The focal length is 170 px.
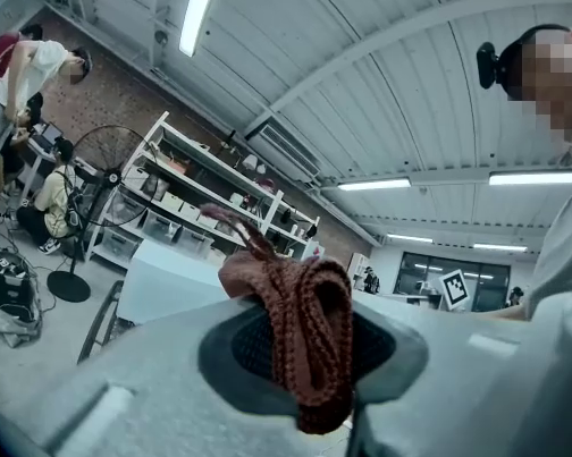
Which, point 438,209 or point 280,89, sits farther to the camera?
point 438,209

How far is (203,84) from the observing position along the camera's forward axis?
205.7cm

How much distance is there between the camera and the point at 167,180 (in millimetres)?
2279

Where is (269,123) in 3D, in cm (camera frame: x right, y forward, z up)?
(-28.0, 224.7, 154.9)

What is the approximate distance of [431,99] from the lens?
97.0 cm

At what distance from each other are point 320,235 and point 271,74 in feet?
11.552

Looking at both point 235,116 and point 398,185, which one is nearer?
point 398,185

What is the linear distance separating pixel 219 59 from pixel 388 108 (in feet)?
7.104

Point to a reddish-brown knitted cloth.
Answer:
[300, 318]

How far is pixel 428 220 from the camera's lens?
3115 millimetres

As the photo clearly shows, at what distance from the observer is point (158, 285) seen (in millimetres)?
548

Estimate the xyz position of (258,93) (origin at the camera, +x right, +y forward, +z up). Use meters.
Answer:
(-0.434, 1.906, 1.812)

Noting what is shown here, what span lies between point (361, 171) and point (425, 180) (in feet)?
3.617

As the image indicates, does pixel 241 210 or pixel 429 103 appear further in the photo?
pixel 241 210

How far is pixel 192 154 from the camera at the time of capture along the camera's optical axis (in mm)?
2296

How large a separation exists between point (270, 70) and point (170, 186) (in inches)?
83.26

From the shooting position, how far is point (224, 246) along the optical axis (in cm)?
288.2

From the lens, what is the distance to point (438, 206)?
2493 mm
